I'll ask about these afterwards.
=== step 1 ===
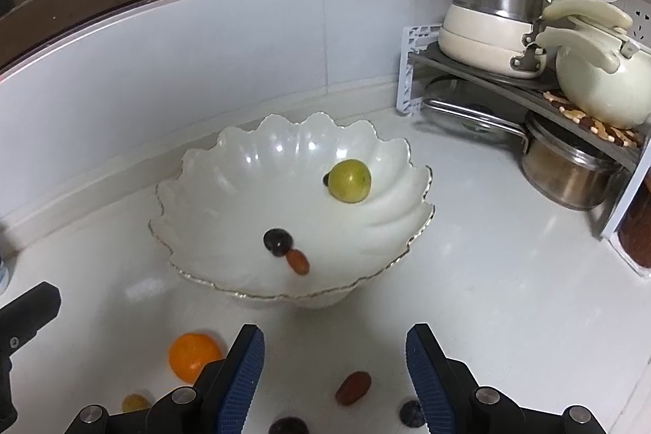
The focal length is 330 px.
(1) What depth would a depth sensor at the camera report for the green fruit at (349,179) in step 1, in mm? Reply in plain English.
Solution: The green fruit at (349,179) in step 1 has a depth from the camera of 356 mm.
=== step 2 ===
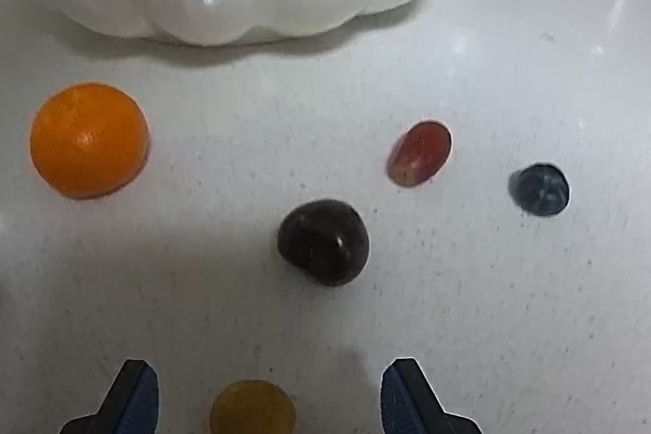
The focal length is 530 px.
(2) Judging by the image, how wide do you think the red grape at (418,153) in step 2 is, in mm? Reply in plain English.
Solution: The width of the red grape at (418,153) in step 2 is 20 mm.
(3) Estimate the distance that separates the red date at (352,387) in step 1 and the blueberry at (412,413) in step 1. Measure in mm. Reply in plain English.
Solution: Measured in 3D, the distance from the red date at (352,387) in step 1 to the blueberry at (412,413) in step 1 is 50 mm.
